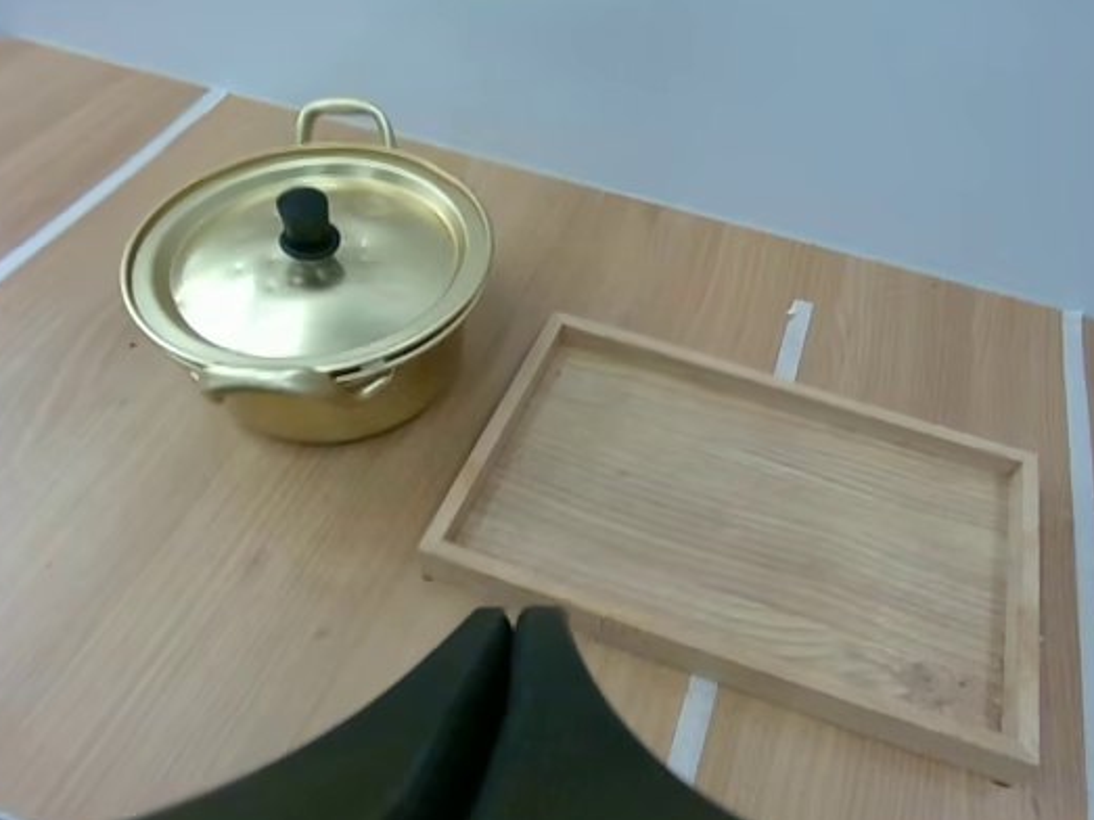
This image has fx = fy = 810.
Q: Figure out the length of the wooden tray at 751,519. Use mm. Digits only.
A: 260
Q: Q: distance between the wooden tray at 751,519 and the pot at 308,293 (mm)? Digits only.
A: 229
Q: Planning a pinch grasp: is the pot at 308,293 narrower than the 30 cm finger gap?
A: Yes
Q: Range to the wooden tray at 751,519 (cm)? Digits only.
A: 38.3
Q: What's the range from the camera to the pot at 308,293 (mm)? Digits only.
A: 365
